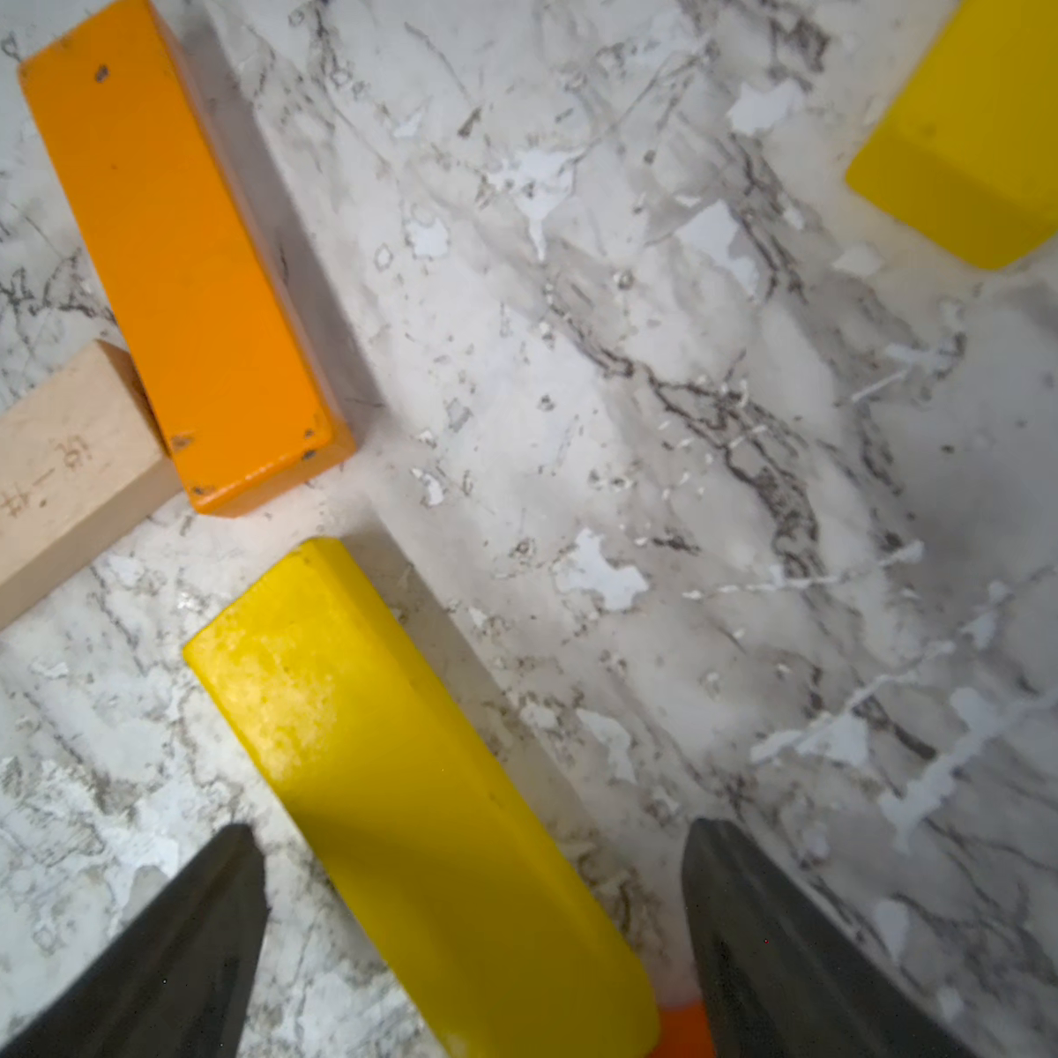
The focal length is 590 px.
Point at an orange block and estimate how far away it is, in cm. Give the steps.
Location: (242, 406)
Edges: (106, 289), (248, 226)
Apparent size = √((248 - 106)² + (289 - 226)²) = 155 px
Physical size ≈ 2.8 cm
Distance from the camera = focal length · physical size / apparent size = 590 · 2.8 / 155 = 10.7 cm
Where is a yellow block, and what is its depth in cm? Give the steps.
Location: (506, 953)
Edges: (341, 893), (506, 776)
Apparent size = √((506 - 341)² + (893 - 776)²) = 202 px
Physical size ≈ 3.2 cm
Distance from the camera = focal length · physical size / apparent size = 590 · 3.2 / 202 = 9.3 cm
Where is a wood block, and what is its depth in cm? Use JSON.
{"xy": [65, 472], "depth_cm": 10.4}
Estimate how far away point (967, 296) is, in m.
0.101
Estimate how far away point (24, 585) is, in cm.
11.0
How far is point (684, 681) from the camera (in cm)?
10.4
